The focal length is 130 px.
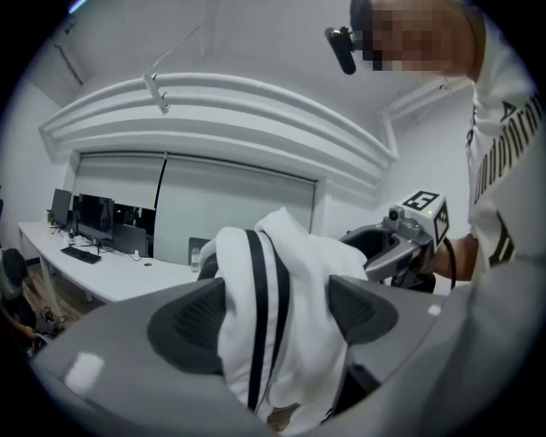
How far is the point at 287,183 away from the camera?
145.1cm

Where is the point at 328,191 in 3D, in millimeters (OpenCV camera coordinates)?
(623, -308, 1397)

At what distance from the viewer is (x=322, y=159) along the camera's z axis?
1.327m

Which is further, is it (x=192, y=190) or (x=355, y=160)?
(x=355, y=160)

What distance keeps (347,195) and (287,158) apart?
0.895 meters

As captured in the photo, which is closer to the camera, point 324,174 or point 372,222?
point 324,174

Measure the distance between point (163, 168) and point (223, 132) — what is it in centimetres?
76.4

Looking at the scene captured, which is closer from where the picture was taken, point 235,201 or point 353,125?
point 353,125

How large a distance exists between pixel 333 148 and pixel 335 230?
0.952m

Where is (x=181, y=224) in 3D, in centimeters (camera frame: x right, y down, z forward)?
(-94.7, 6.6, 114.5)

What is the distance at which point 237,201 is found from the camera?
4.259ft

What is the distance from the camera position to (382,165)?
1.190m

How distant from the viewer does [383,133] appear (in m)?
1.315

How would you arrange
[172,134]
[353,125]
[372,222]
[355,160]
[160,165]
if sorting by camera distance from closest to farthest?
[353,125] < [172,134] < [160,165] < [355,160] < [372,222]

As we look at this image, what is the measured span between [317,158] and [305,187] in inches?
14.50

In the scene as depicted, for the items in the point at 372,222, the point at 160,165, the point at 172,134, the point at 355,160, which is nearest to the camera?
the point at 172,134

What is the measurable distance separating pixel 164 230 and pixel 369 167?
8.500 feet

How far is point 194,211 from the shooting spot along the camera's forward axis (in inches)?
46.48

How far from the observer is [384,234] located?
0.593ft

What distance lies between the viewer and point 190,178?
1.164 meters

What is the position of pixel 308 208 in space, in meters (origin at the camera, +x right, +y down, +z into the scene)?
(0.414, -0.119, 1.539)

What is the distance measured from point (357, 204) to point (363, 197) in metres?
0.171

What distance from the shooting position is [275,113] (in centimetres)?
81.9
